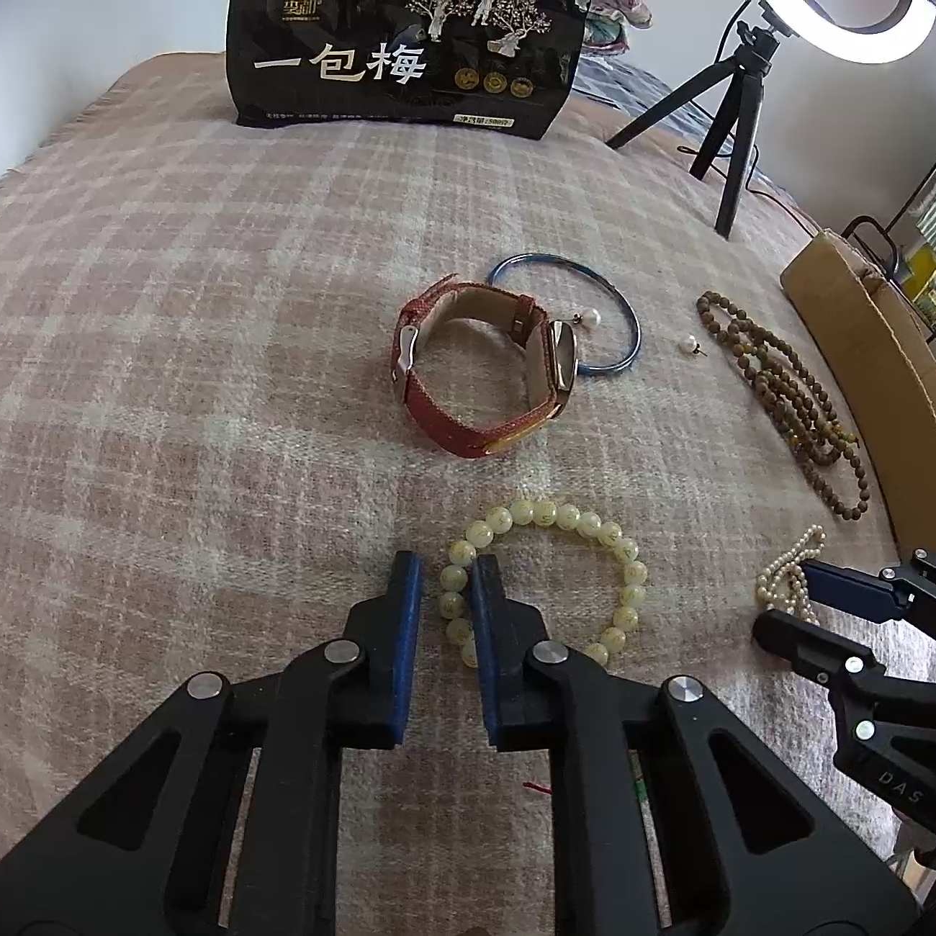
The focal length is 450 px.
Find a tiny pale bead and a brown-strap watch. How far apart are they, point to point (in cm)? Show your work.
Tiny pale bead: at (453, 577), depth ≈ 11.6 cm
Brown-strap watch: at (549, 343), depth ≈ 13.5 cm
Difference in the image plane ≈ 7.5 cm
Depth difference = 13.5 − 11.6 = 1.9 cm
Straight-line distance = √(difference in the image plane² + depth difference²) = √(7.5² + 1.9²) = 7.7 cm
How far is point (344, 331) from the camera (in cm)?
14.6
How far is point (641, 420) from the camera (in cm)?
15.5
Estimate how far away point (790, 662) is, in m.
0.122
